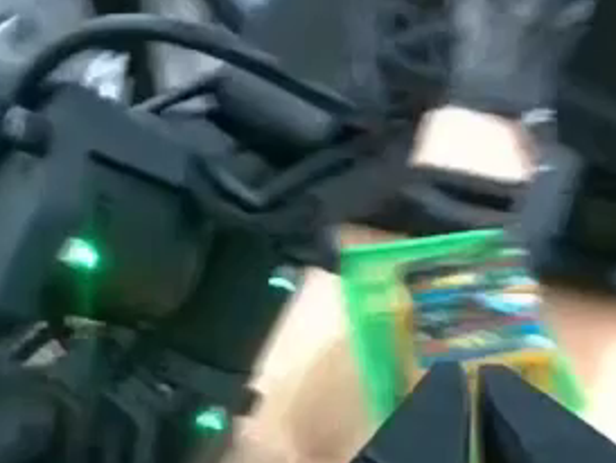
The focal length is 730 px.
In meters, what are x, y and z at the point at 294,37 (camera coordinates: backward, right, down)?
(-0.275, -0.004, -0.071)

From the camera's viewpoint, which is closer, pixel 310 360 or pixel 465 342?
pixel 465 342

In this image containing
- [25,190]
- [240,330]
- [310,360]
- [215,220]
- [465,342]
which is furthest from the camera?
[310,360]

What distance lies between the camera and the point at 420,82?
251 millimetres

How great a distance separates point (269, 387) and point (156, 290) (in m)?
0.25

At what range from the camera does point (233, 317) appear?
0.853 ft

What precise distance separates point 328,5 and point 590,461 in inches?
8.91

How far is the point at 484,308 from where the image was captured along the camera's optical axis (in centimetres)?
36.1

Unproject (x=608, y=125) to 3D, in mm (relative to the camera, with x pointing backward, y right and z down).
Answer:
(-430, 183, -65)

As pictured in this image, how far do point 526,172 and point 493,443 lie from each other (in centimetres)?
54.5

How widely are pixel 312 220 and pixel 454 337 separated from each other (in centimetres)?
13.4

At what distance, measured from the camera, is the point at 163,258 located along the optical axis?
227 mm

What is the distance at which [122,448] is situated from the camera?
24.7cm

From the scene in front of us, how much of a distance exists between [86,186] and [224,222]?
0.145 ft

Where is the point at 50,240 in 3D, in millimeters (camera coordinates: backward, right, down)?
(-207, -67, 3)

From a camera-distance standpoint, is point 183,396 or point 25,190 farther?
point 183,396

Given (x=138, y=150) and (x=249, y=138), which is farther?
(x=249, y=138)

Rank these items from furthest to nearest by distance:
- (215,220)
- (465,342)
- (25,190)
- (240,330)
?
(465,342), (240,330), (215,220), (25,190)

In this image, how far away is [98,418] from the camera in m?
0.25

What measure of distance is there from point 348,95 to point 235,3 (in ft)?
0.92

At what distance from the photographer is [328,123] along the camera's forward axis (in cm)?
25.1

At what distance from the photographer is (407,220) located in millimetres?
550

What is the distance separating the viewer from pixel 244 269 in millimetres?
256
